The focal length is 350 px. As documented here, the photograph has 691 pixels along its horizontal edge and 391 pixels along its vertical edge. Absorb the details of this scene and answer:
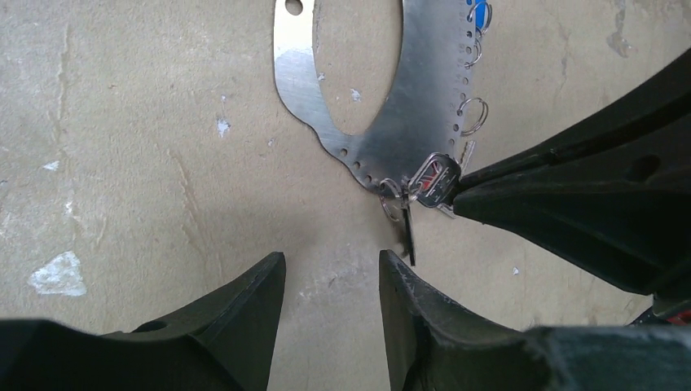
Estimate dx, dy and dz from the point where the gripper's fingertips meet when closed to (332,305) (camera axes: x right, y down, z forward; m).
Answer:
(-0.002, 0.030, 0.033)

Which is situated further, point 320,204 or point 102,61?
point 320,204

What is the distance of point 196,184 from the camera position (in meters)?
0.151

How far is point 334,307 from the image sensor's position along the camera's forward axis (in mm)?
181

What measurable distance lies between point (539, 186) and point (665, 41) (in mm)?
350

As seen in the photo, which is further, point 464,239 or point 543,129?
point 543,129

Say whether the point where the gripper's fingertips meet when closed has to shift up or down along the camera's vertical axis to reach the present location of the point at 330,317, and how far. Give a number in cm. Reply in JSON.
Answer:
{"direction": "down", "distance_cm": 3.6}

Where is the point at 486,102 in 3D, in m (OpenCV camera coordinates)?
(0.089, -0.063, 0.229)

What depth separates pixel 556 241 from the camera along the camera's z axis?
14.7 centimetres

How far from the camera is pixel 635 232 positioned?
0.119m

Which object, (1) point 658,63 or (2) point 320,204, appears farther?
(1) point 658,63

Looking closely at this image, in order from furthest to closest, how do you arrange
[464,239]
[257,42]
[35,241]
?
[464,239]
[257,42]
[35,241]

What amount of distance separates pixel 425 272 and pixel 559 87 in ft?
0.594

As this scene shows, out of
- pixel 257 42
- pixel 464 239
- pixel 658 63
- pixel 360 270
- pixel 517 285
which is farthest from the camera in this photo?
pixel 658 63

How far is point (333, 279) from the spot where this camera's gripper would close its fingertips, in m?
0.037

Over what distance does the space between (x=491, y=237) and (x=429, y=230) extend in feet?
0.174

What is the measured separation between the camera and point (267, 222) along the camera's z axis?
0.165m

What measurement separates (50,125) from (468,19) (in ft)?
0.737

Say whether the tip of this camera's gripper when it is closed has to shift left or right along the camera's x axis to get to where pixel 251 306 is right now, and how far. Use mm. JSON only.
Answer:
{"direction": "left", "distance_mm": 19}

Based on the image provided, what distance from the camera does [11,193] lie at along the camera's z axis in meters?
0.124

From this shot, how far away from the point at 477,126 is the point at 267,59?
5.41 inches

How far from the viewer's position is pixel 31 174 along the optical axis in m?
0.126

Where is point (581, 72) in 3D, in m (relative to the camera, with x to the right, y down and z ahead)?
(0.184, -0.101, 0.277)

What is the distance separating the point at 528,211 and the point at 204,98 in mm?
145

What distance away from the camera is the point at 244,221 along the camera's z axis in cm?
16.0

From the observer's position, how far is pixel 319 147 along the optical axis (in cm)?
17.7

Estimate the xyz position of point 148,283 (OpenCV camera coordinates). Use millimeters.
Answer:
(-83, 35, 143)
